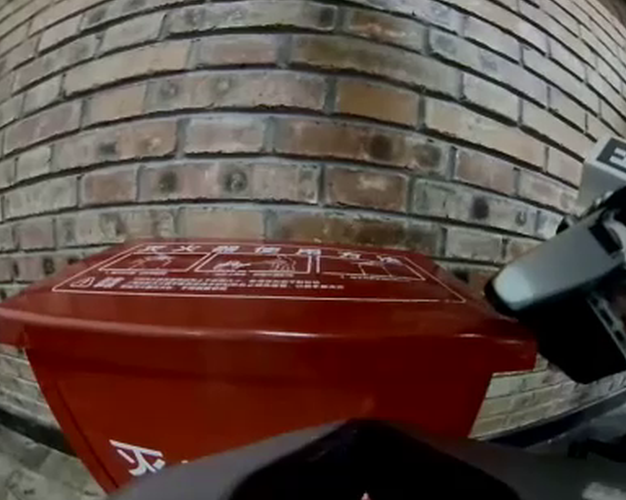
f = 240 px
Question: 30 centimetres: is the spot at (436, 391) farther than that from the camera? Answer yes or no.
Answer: No

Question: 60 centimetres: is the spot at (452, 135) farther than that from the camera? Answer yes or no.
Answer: No

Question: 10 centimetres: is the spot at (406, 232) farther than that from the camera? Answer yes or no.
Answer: Yes

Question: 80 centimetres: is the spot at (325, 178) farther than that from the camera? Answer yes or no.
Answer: No

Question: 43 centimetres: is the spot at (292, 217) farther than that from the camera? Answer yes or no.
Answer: No

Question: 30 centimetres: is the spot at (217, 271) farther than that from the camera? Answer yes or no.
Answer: No

